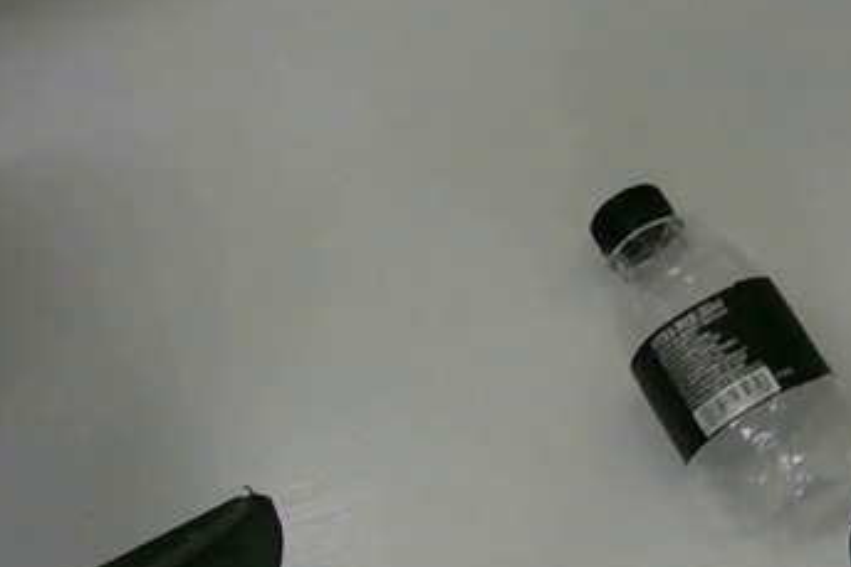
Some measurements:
Prompt: Can u tell how long the bottle @ [731, 372] is
Response: 14.8 centimetres

Prompt: 8.6 centimetres: is the bottle @ [731, 372] wider than that? Answer yes or no.
Response: no

Prompt: So how far away from us is the bottle @ [731, 372] in this picture?
Response: 32.4 centimetres

